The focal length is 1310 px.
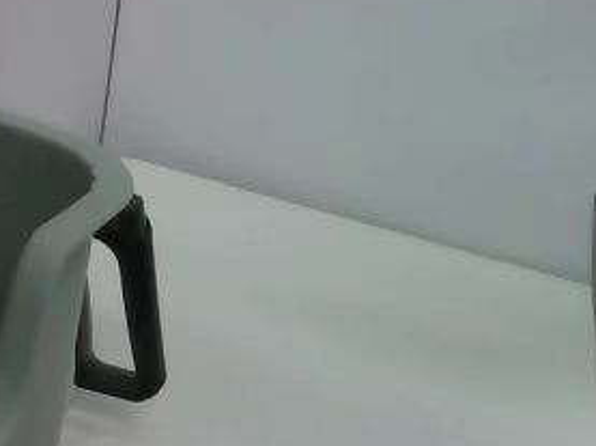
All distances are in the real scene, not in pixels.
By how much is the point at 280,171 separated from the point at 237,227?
84 millimetres

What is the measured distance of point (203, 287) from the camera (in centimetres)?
75.4

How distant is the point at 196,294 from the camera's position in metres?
0.742

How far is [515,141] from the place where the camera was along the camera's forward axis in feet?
2.876

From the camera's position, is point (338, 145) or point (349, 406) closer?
point (349, 406)

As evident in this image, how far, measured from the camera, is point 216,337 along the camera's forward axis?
0.696 m

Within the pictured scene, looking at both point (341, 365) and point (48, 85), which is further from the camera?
point (48, 85)

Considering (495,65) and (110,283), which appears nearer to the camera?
(110,283)

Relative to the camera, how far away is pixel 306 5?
0.879m

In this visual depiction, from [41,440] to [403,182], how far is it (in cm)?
60.3

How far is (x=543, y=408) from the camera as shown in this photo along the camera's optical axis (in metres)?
0.692

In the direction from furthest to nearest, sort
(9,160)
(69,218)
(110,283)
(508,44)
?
(508,44) → (110,283) → (9,160) → (69,218)

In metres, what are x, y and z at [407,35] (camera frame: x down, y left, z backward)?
(-0.125, -0.073, -0.871)

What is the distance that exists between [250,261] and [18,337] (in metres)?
0.524

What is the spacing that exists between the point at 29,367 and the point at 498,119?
0.634 metres

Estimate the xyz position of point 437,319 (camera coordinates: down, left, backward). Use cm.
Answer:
(5.8, -8.3, -77.5)

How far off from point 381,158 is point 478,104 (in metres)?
0.077

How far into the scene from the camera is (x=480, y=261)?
0.878 metres

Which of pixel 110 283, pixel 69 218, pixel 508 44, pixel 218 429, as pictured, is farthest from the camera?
pixel 508 44

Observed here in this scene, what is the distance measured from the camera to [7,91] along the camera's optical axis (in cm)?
78.3

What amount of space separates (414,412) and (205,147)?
332 millimetres

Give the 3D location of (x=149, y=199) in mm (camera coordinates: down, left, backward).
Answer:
(-16, 98, -867)

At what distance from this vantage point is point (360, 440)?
62.1cm
